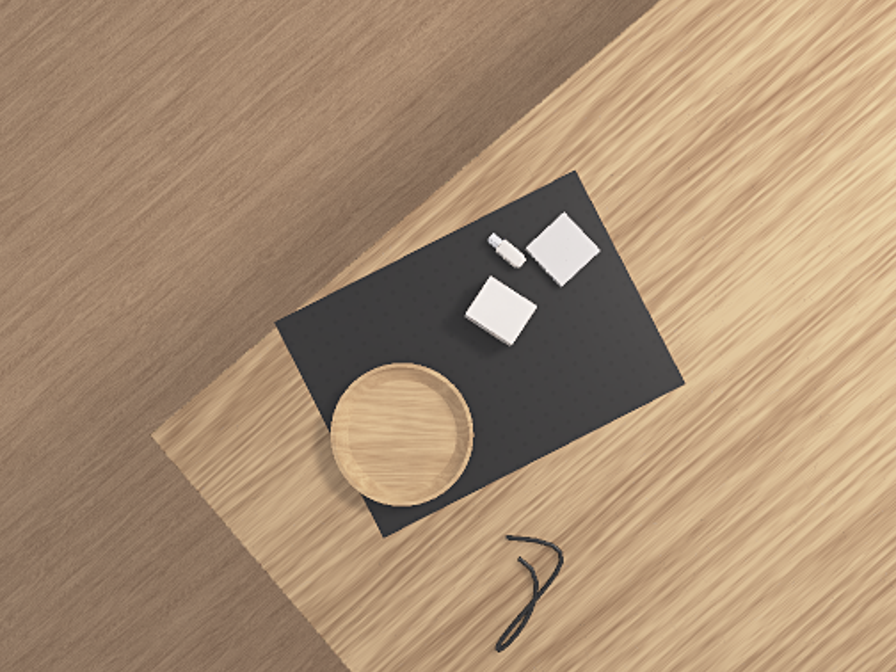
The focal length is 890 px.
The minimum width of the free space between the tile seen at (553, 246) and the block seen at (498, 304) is 4.2 centimeters.
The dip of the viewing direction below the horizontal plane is 84°.
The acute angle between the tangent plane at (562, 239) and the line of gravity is 90°.
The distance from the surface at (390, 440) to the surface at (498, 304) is 20.8 centimeters.
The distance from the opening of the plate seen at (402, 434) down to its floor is 1.5 centimeters.
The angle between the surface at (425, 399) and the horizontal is 1°.
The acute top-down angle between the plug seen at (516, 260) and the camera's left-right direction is 40°.
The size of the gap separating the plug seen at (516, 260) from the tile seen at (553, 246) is 0.8 centimeters.
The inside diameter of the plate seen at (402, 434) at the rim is 16.0 centimeters.
